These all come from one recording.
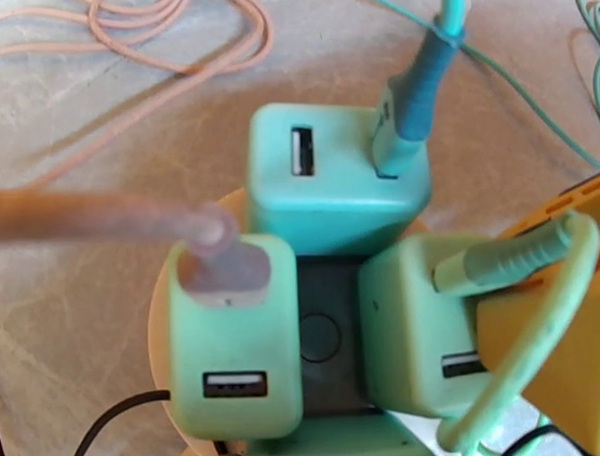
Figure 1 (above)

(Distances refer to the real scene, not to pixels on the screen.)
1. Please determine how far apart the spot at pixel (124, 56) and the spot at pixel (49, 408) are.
14.4 centimeters
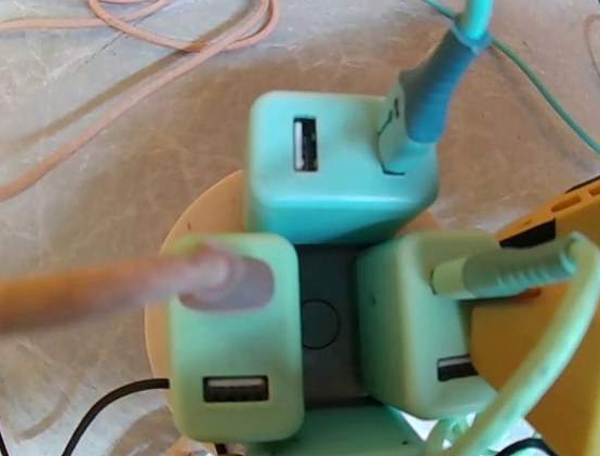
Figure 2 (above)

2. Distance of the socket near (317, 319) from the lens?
11.1 centimeters
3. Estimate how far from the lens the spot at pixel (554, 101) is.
18.4 centimeters
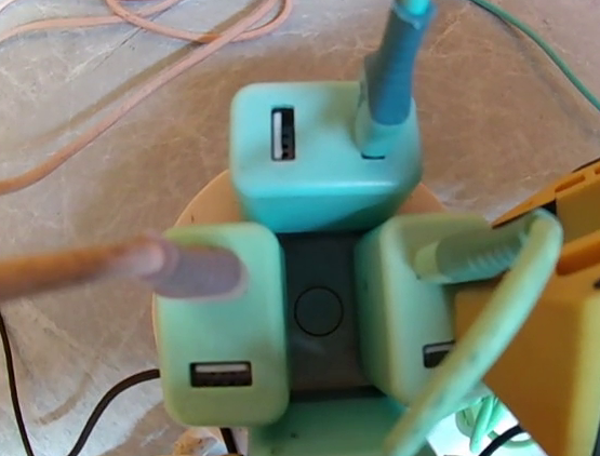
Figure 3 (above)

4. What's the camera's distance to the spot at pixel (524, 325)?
6.4 centimeters
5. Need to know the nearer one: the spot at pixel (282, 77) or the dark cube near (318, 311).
the dark cube near (318, 311)
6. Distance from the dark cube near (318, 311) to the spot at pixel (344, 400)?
2.2 centimeters
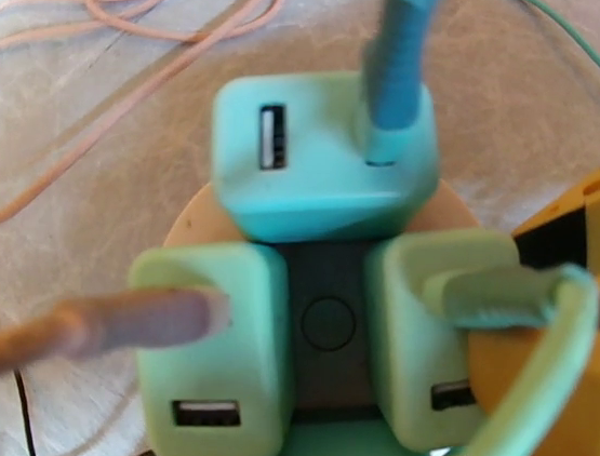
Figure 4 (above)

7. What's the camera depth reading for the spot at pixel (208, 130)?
15.3 centimeters
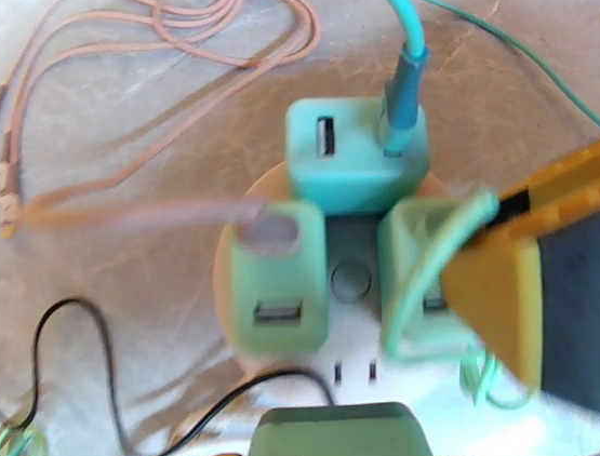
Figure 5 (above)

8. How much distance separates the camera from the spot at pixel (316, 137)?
12.3 centimeters
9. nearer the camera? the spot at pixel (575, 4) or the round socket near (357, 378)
the round socket near (357, 378)
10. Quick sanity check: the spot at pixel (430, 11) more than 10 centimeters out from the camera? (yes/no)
yes
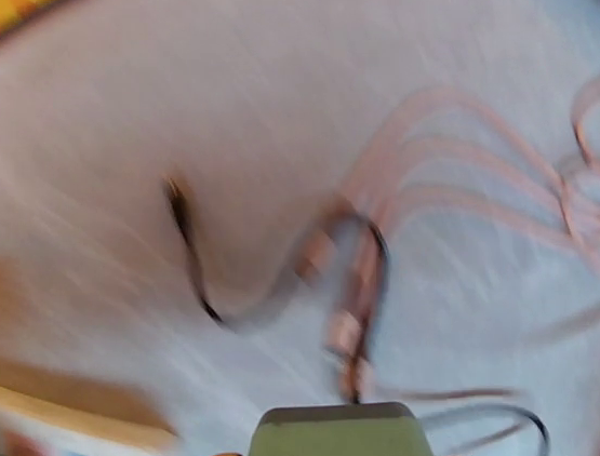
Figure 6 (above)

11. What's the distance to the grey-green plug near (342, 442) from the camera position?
9.0 centimeters
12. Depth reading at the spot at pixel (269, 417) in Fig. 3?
8.0 centimeters
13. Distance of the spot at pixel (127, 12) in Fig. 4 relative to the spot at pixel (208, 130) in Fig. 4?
6.6 centimeters
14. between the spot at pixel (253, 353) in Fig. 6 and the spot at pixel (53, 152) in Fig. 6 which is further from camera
the spot at pixel (53, 152) in Fig. 6
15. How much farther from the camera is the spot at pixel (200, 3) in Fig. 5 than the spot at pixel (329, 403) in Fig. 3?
11.1 centimeters
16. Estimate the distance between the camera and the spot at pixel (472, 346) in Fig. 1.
8.8 centimeters
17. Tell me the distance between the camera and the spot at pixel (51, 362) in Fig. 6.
19.9 centimeters
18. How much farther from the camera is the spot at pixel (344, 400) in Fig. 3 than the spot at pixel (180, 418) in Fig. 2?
2.2 centimeters
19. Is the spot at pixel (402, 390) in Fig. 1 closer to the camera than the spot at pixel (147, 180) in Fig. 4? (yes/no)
yes
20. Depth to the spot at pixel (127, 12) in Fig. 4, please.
15.7 centimeters
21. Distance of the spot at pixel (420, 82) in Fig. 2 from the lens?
7.3 centimeters
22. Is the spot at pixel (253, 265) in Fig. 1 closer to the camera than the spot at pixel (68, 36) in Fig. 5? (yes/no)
yes
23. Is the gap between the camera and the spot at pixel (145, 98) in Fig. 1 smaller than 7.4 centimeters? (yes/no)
no
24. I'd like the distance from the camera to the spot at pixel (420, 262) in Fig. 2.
9.0 centimeters
